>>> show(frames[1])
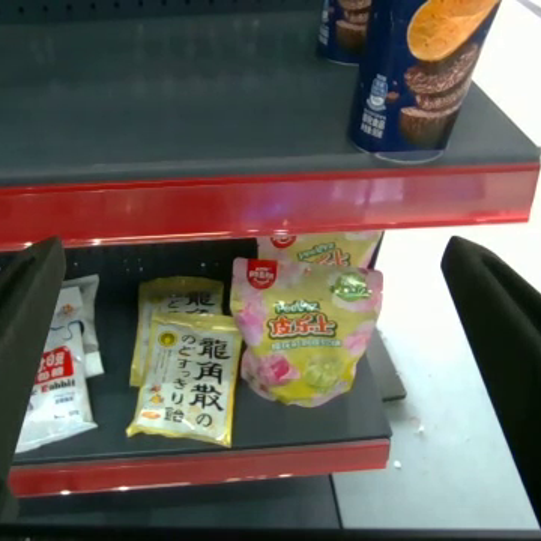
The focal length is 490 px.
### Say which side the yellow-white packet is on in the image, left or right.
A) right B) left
B

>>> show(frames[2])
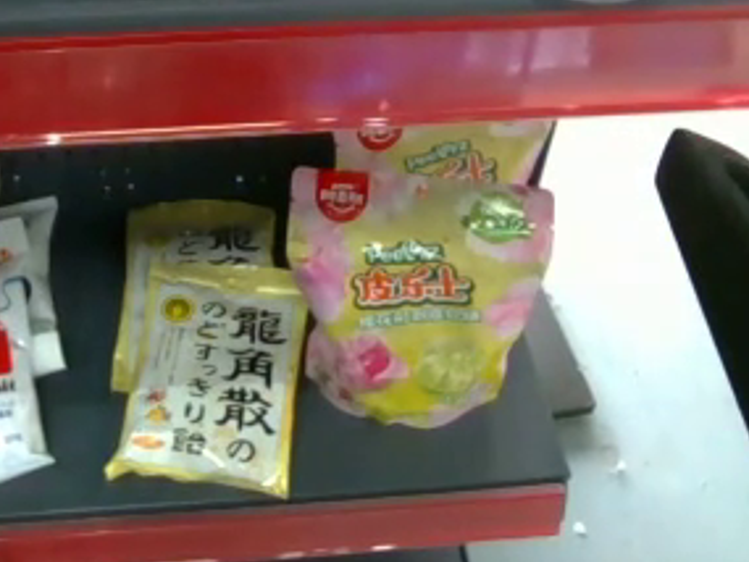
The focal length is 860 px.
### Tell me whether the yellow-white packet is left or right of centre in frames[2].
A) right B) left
B

